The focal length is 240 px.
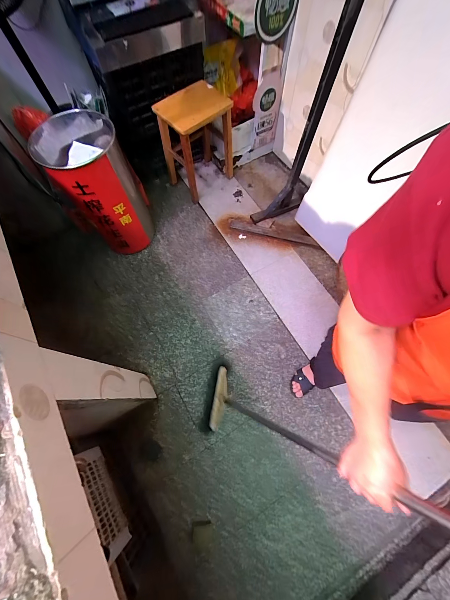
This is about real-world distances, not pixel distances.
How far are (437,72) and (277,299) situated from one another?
962 millimetres

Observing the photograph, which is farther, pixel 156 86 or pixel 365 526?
pixel 156 86

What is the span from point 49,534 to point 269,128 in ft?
5.460

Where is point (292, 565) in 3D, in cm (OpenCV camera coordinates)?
(24.4, 96.0, 87.6)

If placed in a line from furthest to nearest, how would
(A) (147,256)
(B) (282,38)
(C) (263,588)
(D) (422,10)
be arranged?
(A) (147,256) → (B) (282,38) → (C) (263,588) → (D) (422,10)

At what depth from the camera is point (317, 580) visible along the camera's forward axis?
2.815 feet

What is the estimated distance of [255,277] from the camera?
130.1 centimetres

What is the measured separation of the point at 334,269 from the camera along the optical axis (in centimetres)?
127.0

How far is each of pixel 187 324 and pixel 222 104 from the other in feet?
3.310

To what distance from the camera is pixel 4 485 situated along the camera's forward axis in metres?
0.324

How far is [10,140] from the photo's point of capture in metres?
0.954

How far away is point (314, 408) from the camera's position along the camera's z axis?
106.6cm

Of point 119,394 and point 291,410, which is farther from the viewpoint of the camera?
point 291,410

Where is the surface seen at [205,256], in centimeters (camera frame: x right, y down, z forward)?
(-10.6, -24.3, 134.8)

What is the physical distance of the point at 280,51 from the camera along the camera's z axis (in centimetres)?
98.2

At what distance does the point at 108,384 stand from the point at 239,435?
0.620 meters

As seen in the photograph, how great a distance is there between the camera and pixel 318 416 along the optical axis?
1.054 m

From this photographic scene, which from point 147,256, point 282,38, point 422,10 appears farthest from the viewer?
point 147,256

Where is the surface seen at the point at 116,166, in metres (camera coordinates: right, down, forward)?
(-0.415, -0.513, 0.928)

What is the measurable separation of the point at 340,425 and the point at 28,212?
65.20 inches

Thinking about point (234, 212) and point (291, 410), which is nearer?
point (291, 410)

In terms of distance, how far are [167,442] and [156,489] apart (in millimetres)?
160

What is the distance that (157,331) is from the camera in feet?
3.939
